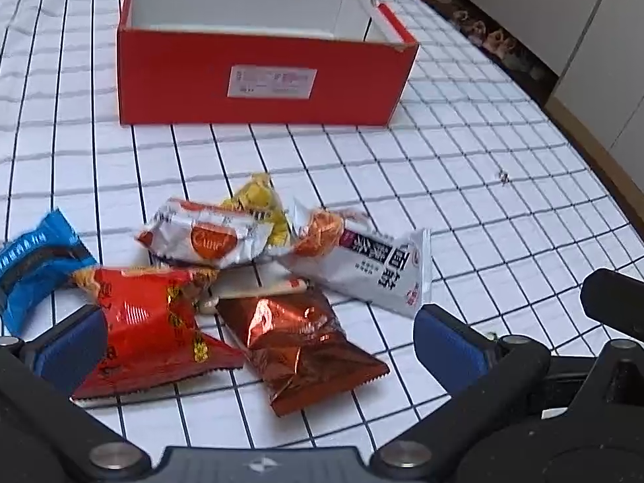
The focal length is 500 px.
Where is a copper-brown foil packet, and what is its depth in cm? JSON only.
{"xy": [300, 353], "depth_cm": 26.8}
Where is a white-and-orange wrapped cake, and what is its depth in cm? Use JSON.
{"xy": [200, 240], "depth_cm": 32.7}
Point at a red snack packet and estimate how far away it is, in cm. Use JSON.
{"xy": [148, 333], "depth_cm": 25.8}
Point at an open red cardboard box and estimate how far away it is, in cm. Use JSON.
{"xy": [266, 81], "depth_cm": 44.2}
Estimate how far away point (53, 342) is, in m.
0.10
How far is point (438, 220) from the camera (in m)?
0.43
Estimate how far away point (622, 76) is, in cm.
163.6
